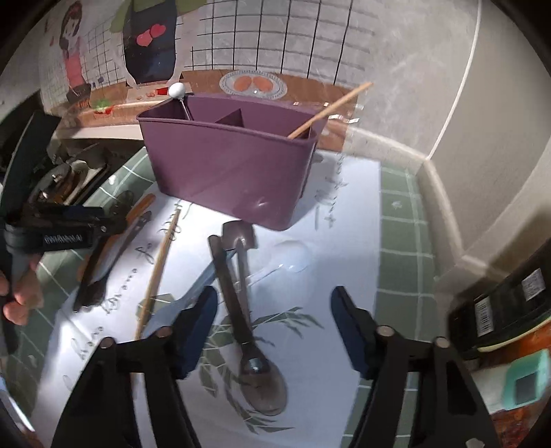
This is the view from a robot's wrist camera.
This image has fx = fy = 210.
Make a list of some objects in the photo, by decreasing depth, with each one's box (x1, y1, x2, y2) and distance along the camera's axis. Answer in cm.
- orange wooden utensil: [77, 193, 155, 282], 23.2 cm
- white plastic spoon: [248, 240, 312, 286], 20.7 cm
- wooden chopstick: [288, 82, 373, 139], 17.7 cm
- wooden chopstick: [134, 208, 180, 340], 17.7 cm
- purple utensil holder: [137, 94, 325, 231], 16.7 cm
- dark brown spoon: [208, 235, 288, 416], 13.4 cm

